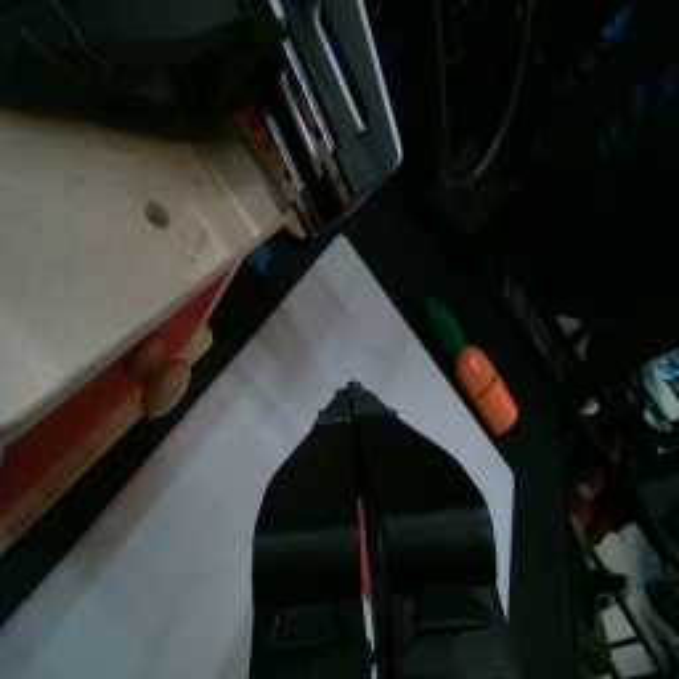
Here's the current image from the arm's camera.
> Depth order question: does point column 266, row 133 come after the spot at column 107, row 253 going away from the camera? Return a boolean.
True
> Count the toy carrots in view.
One toy carrot
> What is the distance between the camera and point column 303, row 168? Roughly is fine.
189 mm
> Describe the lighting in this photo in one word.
Dim
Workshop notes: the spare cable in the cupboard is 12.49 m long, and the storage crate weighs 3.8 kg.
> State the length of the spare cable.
The spare cable is 12.49 m long.
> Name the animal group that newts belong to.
Newts are amphibians.
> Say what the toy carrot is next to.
The toy carrot is next to the white sheet.
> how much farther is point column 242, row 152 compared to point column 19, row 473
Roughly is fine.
31 mm
